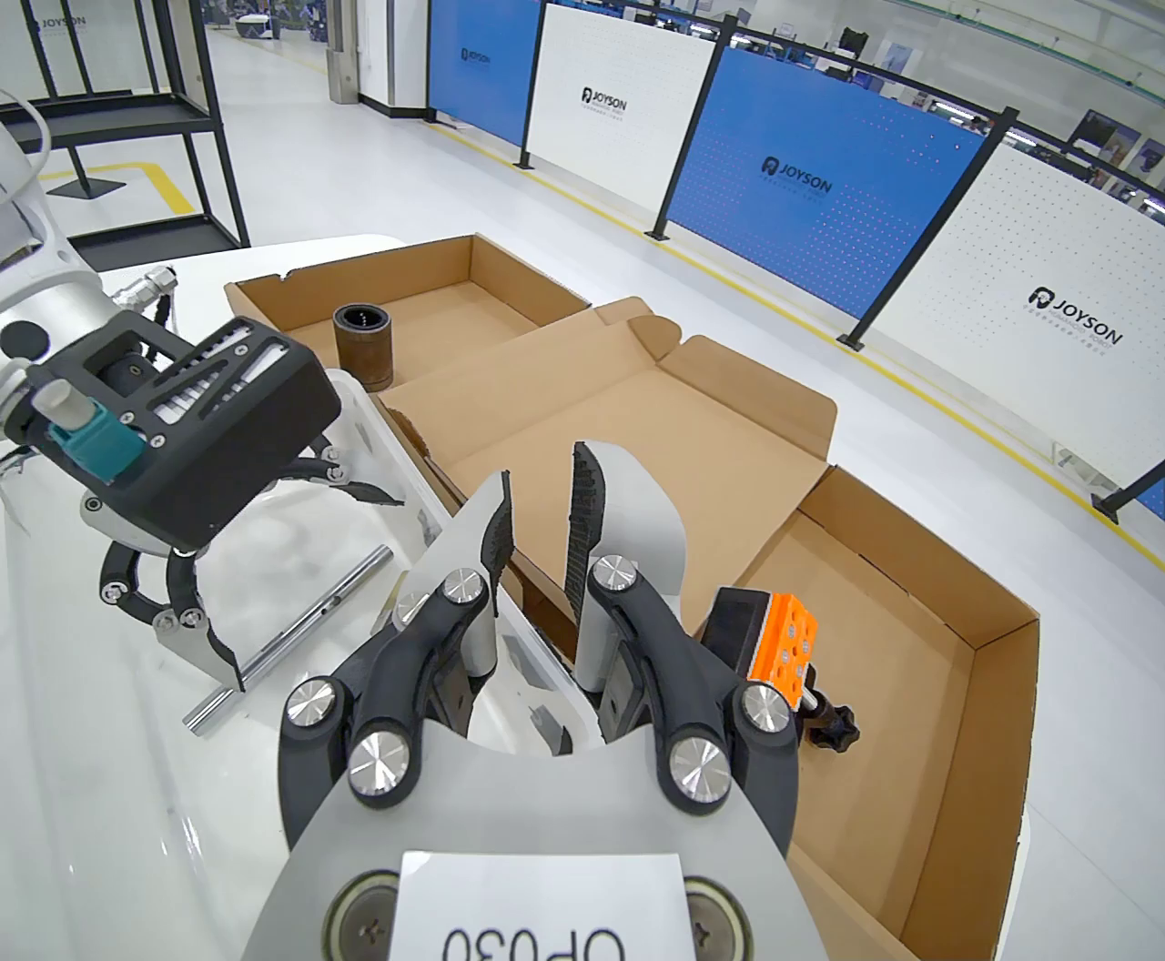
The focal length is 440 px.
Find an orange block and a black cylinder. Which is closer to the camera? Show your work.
Orange block: pixel (783, 652), depth ≈ 24.3 cm
Black cylinder: pixel (361, 328), depth ≈ 40.3 cm
Compare the depths: 24.3 < 40.3
Answer: orange block
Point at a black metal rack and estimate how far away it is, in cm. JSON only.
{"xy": [98, 115], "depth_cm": 96.9}
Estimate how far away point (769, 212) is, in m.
2.268
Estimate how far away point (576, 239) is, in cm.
245.9
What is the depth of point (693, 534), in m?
0.326
